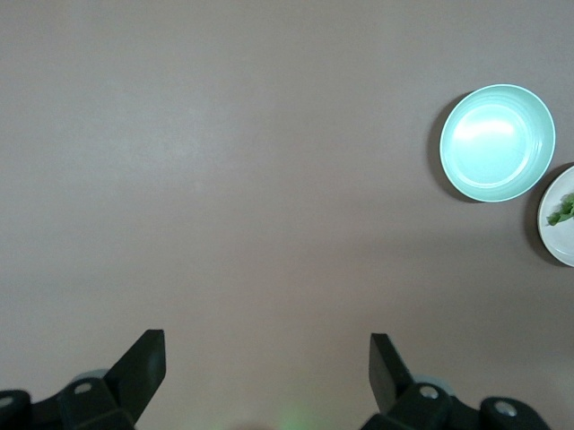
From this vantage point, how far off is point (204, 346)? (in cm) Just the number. 67.5
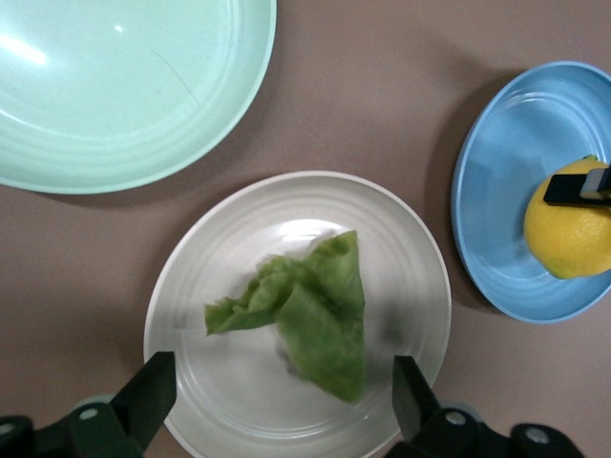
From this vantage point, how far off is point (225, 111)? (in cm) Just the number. 19.7
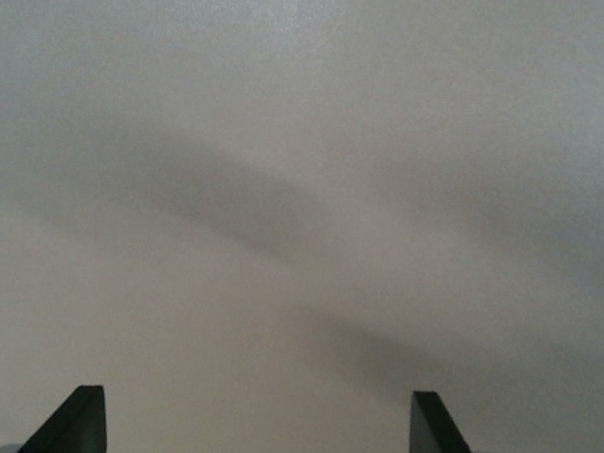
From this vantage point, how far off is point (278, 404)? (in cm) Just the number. 29.2
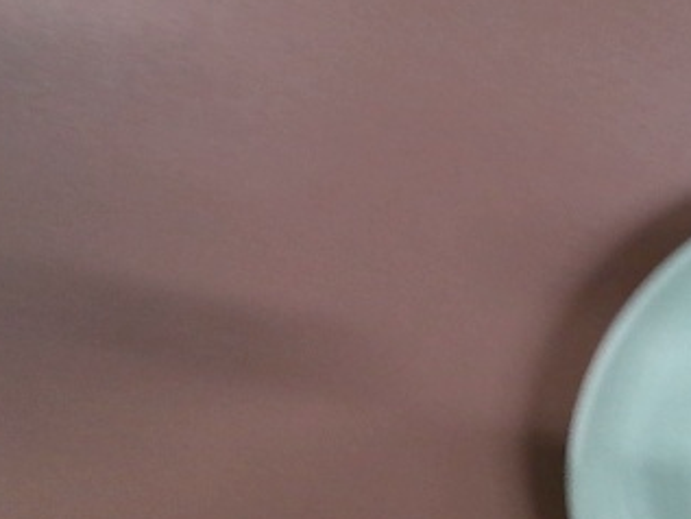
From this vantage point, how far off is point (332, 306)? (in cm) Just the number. 29.9
